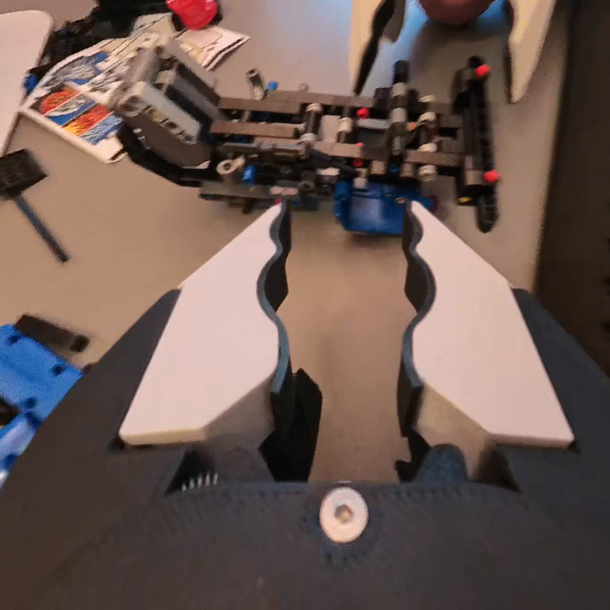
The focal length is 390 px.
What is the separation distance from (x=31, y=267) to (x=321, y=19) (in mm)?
265

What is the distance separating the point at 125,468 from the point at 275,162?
5.56 inches

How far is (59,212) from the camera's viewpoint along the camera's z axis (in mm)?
246

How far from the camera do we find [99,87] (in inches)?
11.03

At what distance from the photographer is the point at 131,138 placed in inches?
7.10

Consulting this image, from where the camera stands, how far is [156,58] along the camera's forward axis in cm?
16.5

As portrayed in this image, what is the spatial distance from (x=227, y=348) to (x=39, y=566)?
0.04 meters

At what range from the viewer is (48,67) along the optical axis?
291mm

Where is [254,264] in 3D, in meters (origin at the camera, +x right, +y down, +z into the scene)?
(-0.013, -0.012, 0.102)

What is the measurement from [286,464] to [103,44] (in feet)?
1.11

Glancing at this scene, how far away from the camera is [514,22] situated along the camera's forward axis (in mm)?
155

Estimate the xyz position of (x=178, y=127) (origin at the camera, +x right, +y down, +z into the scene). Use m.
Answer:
(-0.055, -0.079, 0.167)

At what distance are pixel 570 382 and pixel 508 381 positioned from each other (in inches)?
0.44

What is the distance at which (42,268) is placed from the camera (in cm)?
23.3

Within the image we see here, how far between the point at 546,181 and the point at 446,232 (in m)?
0.14

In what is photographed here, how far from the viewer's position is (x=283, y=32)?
27.6 centimetres

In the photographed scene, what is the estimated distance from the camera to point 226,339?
0.273 ft

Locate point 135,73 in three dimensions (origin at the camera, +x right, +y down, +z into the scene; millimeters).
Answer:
(-71, -99, 159)
